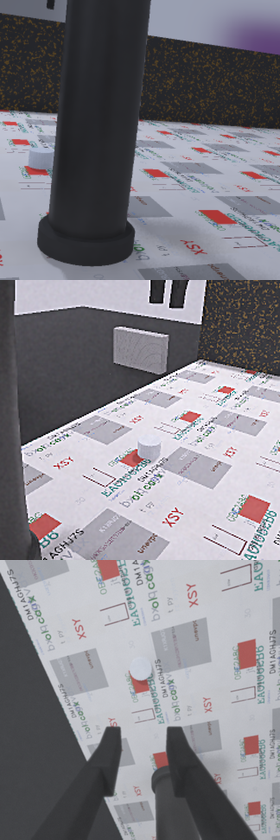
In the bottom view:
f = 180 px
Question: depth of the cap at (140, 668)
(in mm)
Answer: approximately 302 mm

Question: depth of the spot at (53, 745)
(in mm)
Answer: approximately 1224 mm

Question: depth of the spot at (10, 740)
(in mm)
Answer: approximately 1226 mm

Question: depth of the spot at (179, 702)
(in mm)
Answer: approximately 349 mm

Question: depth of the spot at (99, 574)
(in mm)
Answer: approximately 276 mm

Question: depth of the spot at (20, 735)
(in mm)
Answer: approximately 1206 mm

